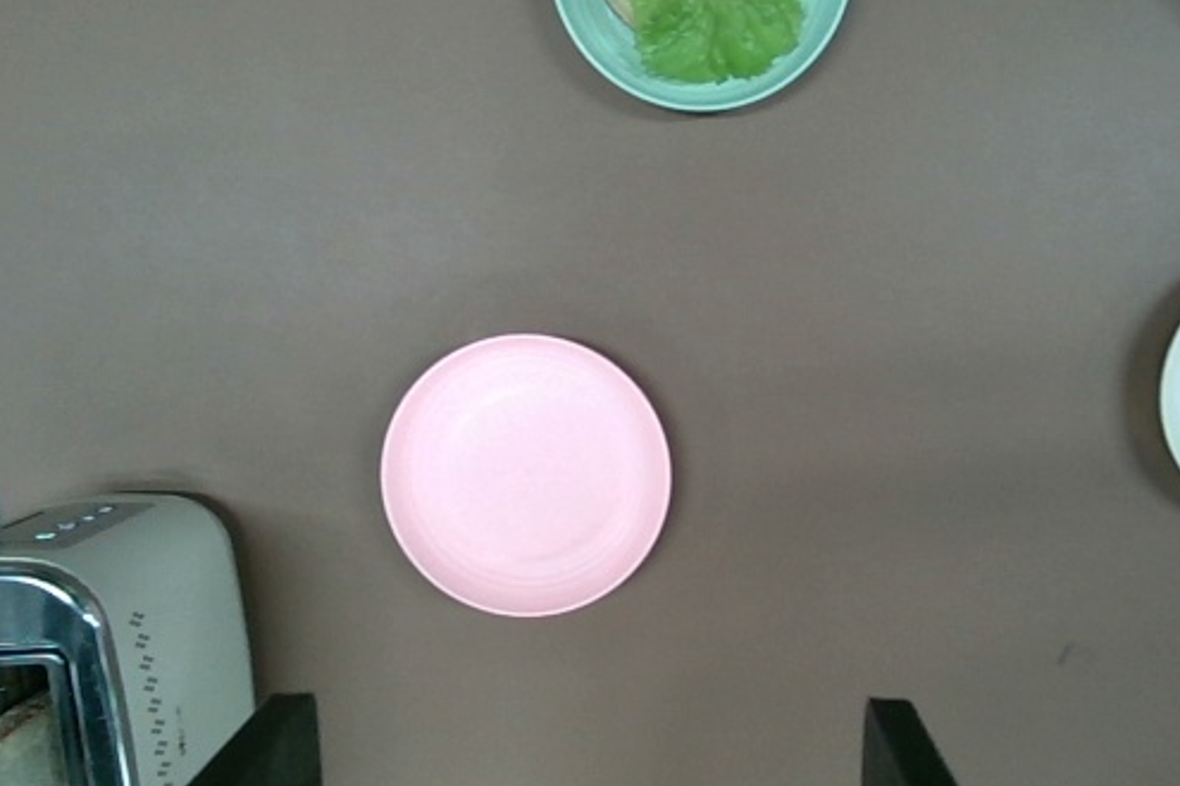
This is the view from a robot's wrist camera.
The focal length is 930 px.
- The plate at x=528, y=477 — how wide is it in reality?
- 19.8 cm
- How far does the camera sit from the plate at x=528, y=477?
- 65.6 cm
